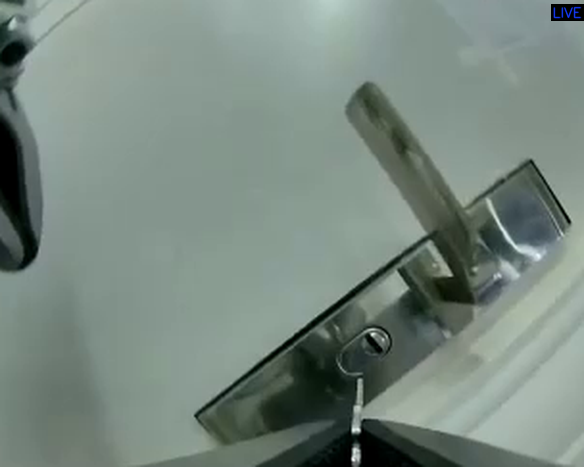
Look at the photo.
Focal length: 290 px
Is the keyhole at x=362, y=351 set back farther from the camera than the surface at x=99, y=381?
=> No
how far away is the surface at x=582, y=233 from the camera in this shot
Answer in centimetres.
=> 17.5 centimeters
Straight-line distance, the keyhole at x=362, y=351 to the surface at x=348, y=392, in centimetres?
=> 3.1 centimeters
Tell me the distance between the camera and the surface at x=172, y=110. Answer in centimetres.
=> 23.5 centimeters
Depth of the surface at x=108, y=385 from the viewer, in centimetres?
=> 20.4 centimeters
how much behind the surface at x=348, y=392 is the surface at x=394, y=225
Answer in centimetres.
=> 2.7 centimeters
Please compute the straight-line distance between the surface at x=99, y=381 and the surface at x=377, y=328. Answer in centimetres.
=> 22.6 centimeters
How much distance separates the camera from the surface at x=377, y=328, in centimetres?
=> 17.9 centimeters
